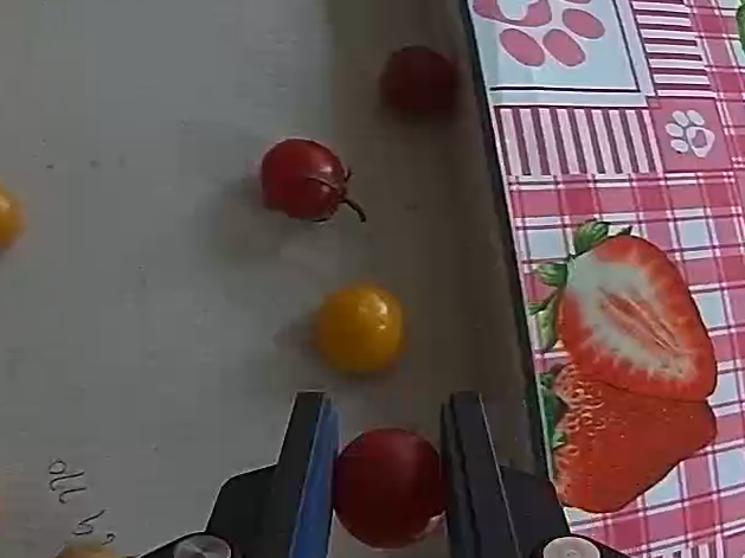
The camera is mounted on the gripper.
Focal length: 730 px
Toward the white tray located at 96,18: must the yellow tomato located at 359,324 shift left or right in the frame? left
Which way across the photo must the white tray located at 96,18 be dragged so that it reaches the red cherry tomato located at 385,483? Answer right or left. right
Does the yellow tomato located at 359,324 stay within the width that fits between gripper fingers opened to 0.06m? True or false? true
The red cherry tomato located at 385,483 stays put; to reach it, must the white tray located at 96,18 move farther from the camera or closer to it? closer
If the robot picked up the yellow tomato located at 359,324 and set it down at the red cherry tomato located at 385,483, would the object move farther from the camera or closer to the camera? closer
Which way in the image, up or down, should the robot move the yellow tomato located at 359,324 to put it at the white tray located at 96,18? up
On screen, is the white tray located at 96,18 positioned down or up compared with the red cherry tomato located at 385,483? up
